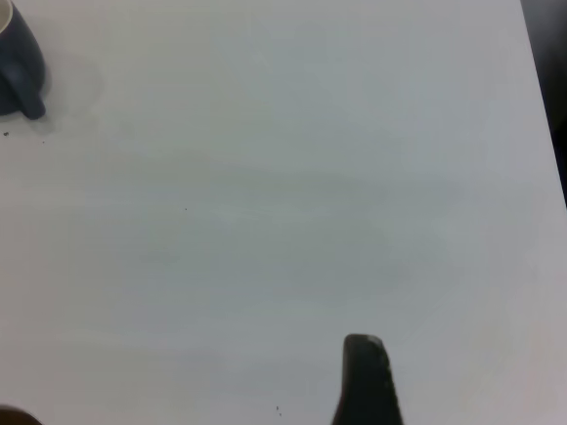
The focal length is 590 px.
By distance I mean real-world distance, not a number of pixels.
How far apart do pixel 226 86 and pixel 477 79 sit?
25.3 cm

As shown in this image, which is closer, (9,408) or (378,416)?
(378,416)

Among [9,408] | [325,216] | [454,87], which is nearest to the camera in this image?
[9,408]

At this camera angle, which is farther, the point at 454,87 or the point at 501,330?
the point at 454,87

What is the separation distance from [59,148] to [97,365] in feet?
0.684

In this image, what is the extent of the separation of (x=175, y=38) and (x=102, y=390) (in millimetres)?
360

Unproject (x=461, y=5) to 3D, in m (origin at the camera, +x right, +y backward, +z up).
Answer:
(0.194, -0.660, 0.226)

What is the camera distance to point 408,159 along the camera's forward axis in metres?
0.557

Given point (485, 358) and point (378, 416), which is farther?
point (485, 358)

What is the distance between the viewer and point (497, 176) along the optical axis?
0.553 meters

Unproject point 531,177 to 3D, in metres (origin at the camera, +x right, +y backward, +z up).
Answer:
(0.226, -0.554, 0.032)

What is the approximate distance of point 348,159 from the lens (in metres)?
0.554

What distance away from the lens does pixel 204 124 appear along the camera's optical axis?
0.565 meters

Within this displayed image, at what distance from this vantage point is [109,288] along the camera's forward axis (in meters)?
0.481

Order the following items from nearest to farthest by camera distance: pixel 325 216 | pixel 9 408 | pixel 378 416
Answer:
pixel 378 416 < pixel 9 408 < pixel 325 216

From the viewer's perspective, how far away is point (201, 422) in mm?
435

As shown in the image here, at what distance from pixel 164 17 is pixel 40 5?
132mm

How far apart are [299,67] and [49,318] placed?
336 millimetres

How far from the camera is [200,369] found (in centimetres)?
45.3

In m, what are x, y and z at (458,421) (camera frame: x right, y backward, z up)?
(0.129, -0.446, -0.154)

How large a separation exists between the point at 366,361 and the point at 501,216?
458 millimetres

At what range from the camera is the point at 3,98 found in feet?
1.743

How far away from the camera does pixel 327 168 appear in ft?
1.799
